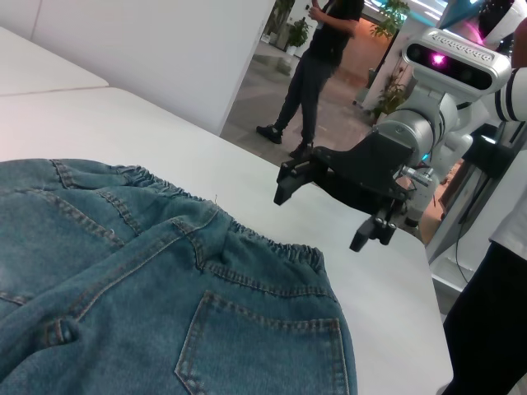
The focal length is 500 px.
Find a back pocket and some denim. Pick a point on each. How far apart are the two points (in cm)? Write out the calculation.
Back pocket: at (239, 351), depth ≈ 34.7 cm
Denim: at (137, 291), depth ≈ 34.6 cm
Gap across the image ≈ 8.1 cm
Depth gap = 34.7 - 34.6 = 0.1 cm
Straight-line distance = √(gap across the image² + depth gap²) = √(8.1² + 0.1²) = 8.1 cm
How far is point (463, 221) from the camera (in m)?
1.95
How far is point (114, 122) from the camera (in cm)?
71.0
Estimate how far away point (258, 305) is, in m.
0.40
